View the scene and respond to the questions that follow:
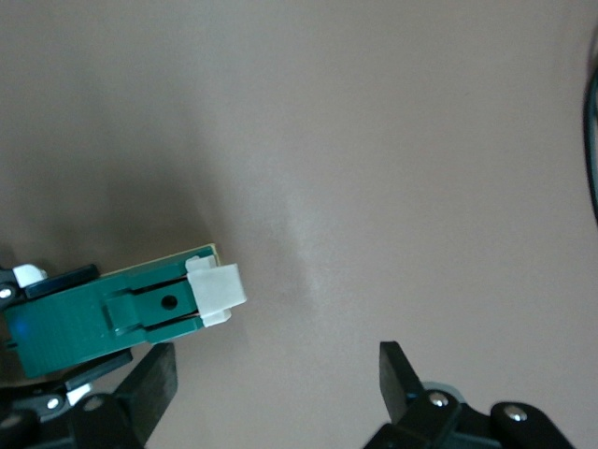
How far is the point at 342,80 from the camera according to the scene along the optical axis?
26.6 centimetres

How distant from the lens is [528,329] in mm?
306

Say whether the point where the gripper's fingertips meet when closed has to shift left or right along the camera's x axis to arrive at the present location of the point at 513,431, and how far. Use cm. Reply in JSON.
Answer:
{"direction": "right", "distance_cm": 6.4}

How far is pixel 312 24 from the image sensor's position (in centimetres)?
26.0

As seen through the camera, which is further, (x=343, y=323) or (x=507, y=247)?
(x=507, y=247)

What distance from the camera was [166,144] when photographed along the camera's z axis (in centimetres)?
24.2

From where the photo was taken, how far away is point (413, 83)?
27.7 cm

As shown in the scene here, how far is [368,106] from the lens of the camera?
271mm

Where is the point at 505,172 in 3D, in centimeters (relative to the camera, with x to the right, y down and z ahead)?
(16.8, -4.4, 29.6)

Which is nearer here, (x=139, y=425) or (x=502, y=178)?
(x=139, y=425)

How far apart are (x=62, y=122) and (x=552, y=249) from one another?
1.268 feet

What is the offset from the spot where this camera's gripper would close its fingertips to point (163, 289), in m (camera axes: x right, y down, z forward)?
(-0.066, -0.024, 0.037)

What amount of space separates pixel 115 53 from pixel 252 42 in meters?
0.091

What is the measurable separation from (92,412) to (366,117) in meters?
0.241

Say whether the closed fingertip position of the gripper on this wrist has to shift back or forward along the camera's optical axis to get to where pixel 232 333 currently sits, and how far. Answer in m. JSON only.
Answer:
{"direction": "forward", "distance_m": 0.092}

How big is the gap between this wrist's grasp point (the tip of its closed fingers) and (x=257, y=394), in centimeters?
11.7

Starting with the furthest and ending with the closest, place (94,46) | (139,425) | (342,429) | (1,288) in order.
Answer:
(342,429) → (94,46) → (1,288) → (139,425)

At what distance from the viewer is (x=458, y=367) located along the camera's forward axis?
11.55 inches

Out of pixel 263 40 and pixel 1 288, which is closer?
pixel 1 288

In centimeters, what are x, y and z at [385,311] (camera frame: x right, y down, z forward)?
(6.5, 6.6, 27.9)

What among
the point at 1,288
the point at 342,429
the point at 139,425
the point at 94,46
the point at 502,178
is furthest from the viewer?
the point at 502,178

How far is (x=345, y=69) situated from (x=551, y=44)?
0.184 meters

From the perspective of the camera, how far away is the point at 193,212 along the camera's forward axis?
24.7 centimetres

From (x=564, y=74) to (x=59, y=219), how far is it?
0.405 m

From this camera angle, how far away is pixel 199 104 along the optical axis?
0.806 feet

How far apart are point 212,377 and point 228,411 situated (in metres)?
0.028

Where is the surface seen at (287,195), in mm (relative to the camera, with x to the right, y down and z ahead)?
(-10, -22, 260)
